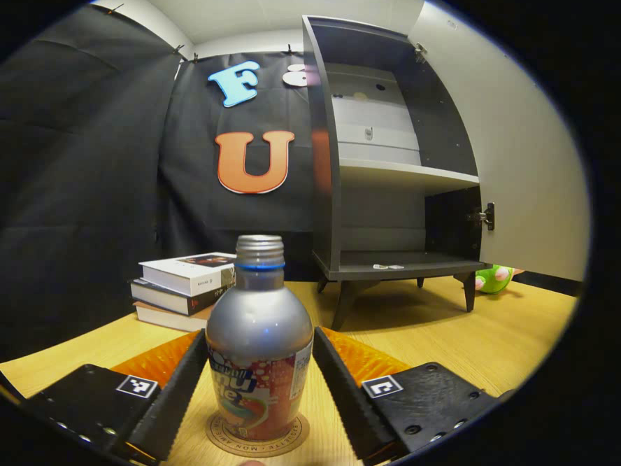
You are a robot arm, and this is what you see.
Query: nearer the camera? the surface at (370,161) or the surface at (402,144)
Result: surface at (370,161)
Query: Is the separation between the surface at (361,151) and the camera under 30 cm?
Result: No.
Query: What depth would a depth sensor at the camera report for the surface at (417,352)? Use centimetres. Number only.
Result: 29.7
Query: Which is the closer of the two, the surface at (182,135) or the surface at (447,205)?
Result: surface at (447,205)
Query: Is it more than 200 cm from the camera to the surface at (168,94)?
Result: No.
